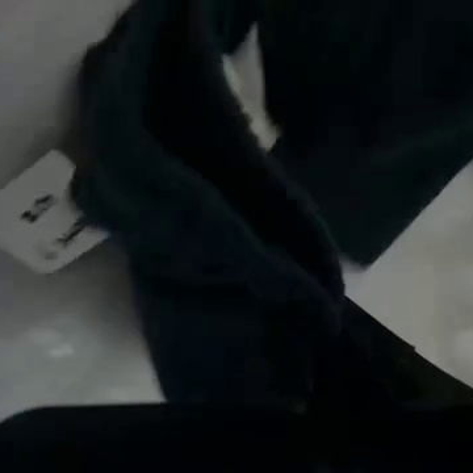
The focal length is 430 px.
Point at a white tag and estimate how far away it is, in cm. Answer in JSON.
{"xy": [38, 217], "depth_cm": 17.0}
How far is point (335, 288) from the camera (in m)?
0.10
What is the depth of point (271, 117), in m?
0.22
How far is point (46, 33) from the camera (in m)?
0.17
